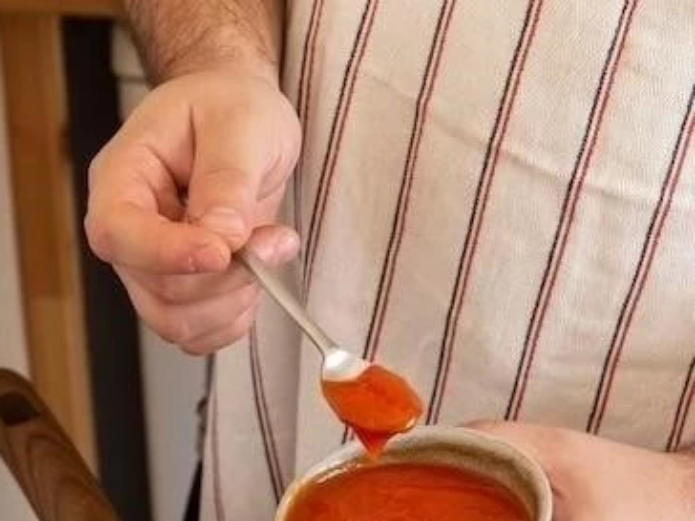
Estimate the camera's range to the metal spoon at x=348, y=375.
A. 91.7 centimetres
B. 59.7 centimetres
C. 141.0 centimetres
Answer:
A
